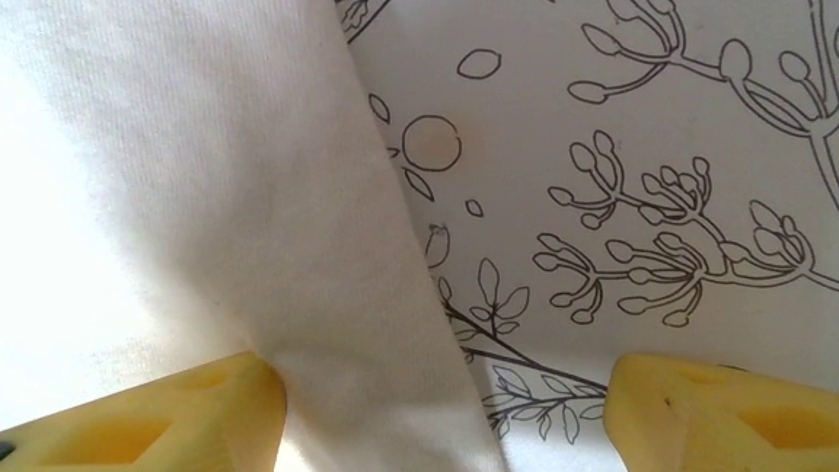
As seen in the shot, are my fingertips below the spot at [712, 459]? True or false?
false
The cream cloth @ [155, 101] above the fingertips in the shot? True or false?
true
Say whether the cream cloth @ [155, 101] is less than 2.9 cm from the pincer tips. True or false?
false
